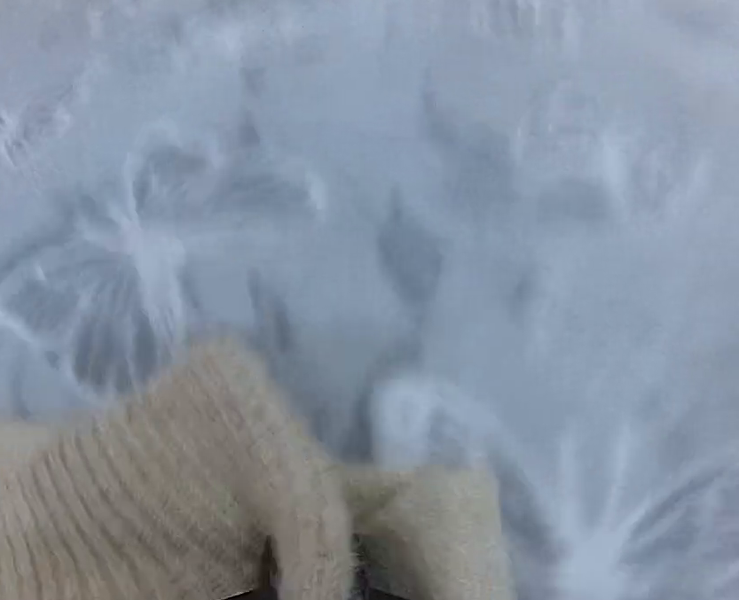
What distance is the spot at [45, 270] from the camera at?
A: 11.8 centimeters
B: 18.4 centimeters
Answer: B
I need to know which is nearer the camera, the spot at [496, 569] or the spot at [14, 143].
A: the spot at [14, 143]
B: the spot at [496, 569]
Answer: B
Camera distance of the spot at [113, 137]?
A: 10.0 centimeters
B: 15.2 centimeters
C: 23.0 centimeters
Answer: C
Less than 20 centimeters between the lens and the spot at [530, 393]?
A: No
B: Yes
Answer: B
The spot at [485, 199] is how far from the camera?
A: 42.9 centimeters
B: 15.8 centimeters
C: 26.1 centimeters
D: 70.7 centimeters
Answer: B
Find the depth of the spot at [139, 70].
A: 12.6 centimeters
B: 27.0 centimeters
Answer: B
Checking: how far is the spot at [14, 143] from the spot at [496, 569]?
A: 31.9 centimeters
B: 63.4 centimeters
Answer: A
Give me the direct distance from the spot at [530, 393] to the spot at [45, 270].
A: 17.6 centimeters
B: 10.2 centimeters
Answer: A
